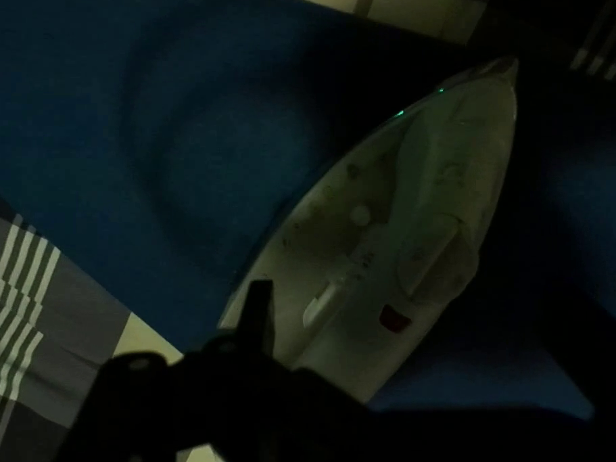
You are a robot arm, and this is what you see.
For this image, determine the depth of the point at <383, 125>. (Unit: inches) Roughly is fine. About 10 in from the camera.
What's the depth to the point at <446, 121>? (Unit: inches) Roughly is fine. Close to 9 in.
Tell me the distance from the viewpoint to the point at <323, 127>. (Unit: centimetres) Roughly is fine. The point at <323, 127> sits about 30 cm away.
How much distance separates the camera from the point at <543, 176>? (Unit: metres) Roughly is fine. It's 0.29 m away.
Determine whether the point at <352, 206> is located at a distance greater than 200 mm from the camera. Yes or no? Yes
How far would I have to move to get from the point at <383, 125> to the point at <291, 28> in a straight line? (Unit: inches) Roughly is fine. Best guess: 3 in.
